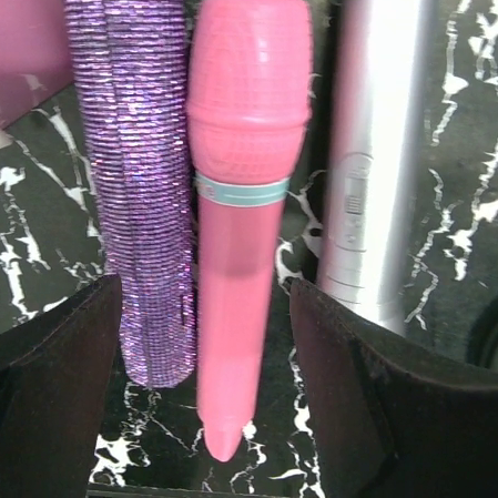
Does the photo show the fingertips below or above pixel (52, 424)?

above

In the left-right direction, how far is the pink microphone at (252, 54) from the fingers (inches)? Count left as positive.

-0.6

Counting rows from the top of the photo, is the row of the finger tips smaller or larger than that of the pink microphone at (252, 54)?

larger

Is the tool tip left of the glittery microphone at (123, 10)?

no

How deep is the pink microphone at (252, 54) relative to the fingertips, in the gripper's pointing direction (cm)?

5.0

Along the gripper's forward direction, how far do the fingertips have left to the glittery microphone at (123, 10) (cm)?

5.8

